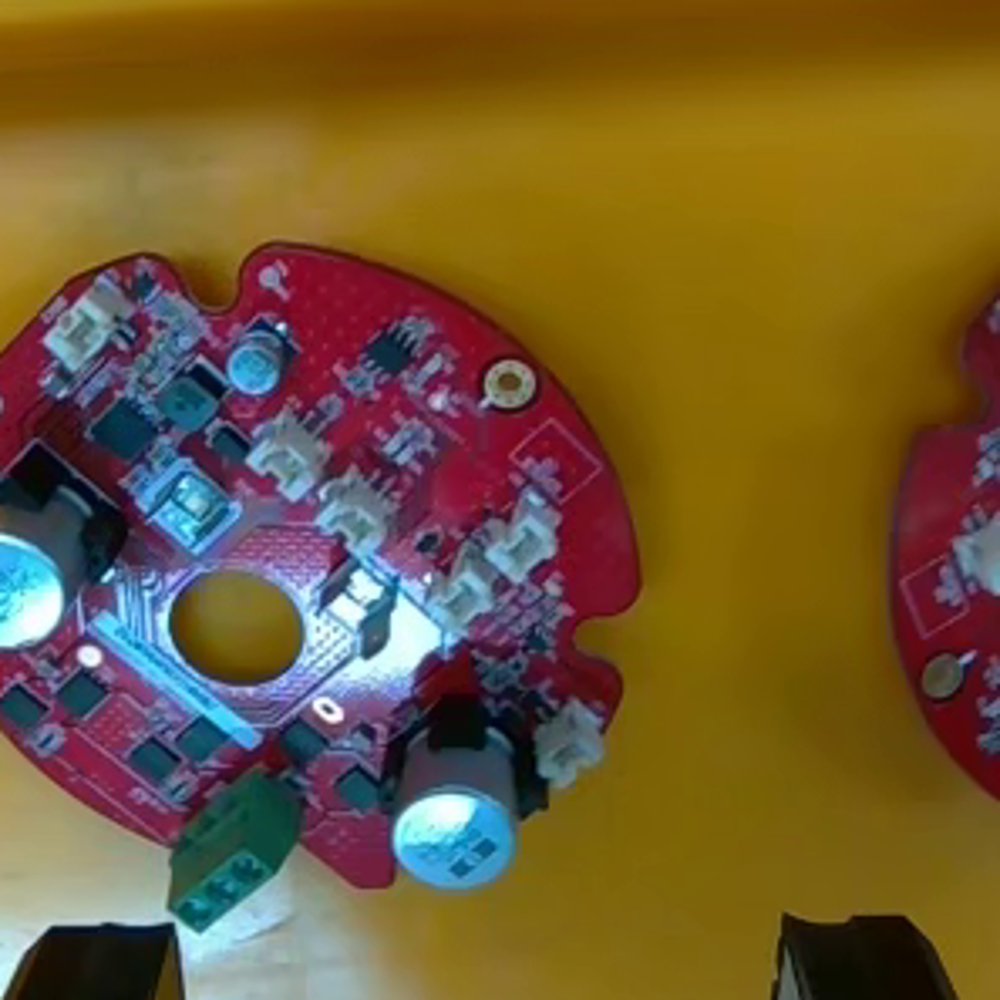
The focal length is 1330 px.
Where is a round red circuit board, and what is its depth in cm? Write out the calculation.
Pixel: (271, 607)
Endpoints: (38, 314), (429, 705)
Span in pixels = √((429 - 38)² + (705 - 314)²) = 553 px
True span ≈ 7.2 cm
Distance from the camera = focal length · true span / span in pixels = 1330 · 7.2 / 553 = 17.3 cm
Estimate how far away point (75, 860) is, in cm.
18.7
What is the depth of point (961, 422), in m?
0.171
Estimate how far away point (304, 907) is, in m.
0.192
